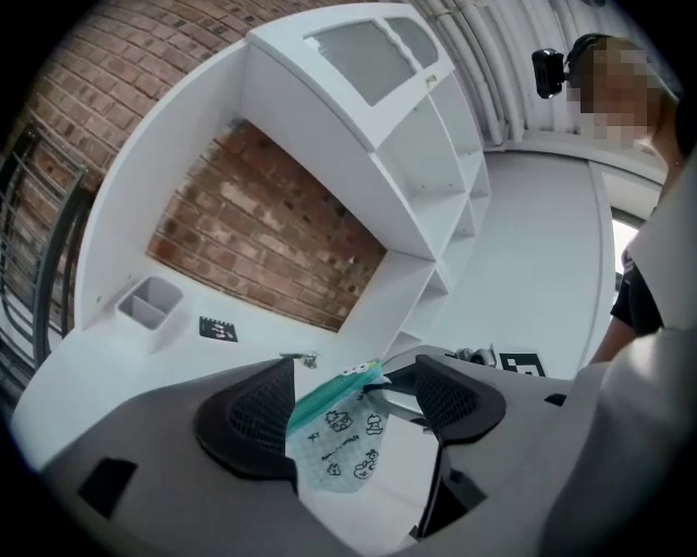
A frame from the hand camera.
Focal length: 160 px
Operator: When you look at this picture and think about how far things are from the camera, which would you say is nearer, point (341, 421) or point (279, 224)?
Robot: point (341, 421)
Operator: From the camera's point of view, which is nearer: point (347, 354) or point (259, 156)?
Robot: point (259, 156)
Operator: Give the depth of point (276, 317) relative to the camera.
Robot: roughly 19.5in
